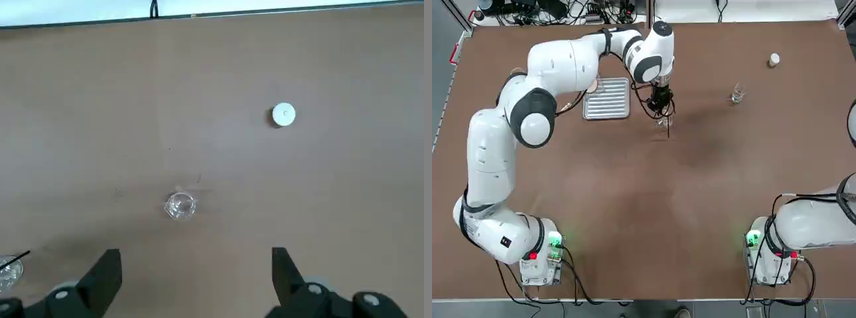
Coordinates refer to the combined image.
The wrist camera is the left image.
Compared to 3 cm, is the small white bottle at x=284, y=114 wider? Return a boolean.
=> true
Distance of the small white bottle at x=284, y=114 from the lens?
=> 57.7 cm
